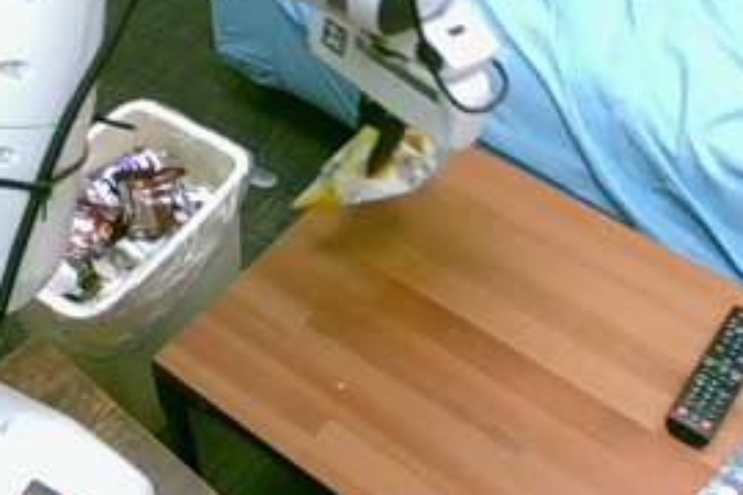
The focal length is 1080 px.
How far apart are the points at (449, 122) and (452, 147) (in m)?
0.026
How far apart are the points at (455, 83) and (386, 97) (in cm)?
9.6
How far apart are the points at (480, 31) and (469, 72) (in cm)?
4.4
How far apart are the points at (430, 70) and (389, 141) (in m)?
0.130
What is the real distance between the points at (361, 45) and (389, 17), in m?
0.189
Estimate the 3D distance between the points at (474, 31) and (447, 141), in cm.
10.0
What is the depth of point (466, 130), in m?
0.961
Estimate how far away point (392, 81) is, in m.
0.999
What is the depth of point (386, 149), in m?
1.055
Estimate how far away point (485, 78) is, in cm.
95.3
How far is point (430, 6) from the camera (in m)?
0.849
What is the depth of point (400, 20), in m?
0.834
